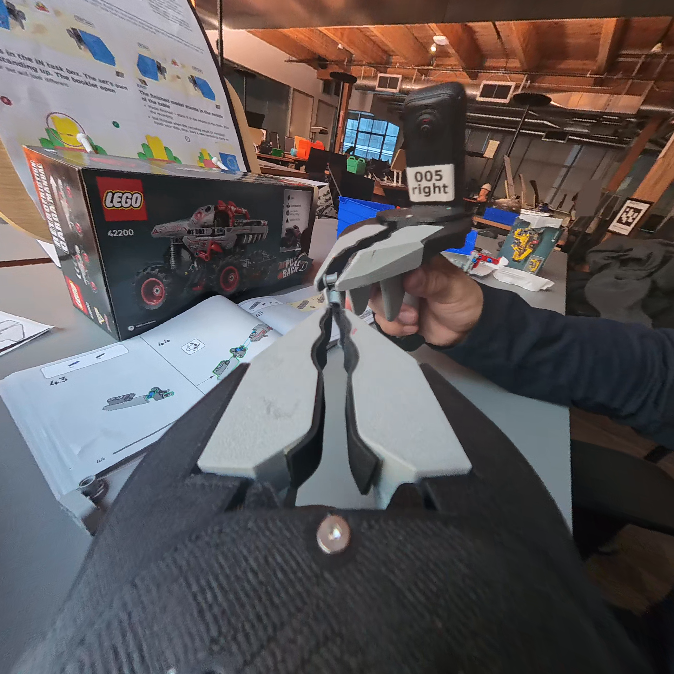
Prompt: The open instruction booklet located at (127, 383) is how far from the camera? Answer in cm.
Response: The camera is 21.6 cm from the open instruction booklet located at (127, 383).

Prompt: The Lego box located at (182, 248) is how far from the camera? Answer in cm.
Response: The camera is 26.6 cm from the Lego box located at (182, 248).

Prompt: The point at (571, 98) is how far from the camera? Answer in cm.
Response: The camera is 479.1 cm from the point at (571, 98).

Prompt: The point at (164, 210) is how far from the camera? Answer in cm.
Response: The camera is 23.9 cm from the point at (164, 210).

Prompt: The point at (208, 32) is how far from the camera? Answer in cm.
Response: The camera is 472.7 cm from the point at (208, 32).

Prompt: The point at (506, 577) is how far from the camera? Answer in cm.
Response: The camera is 4.5 cm from the point at (506, 577).

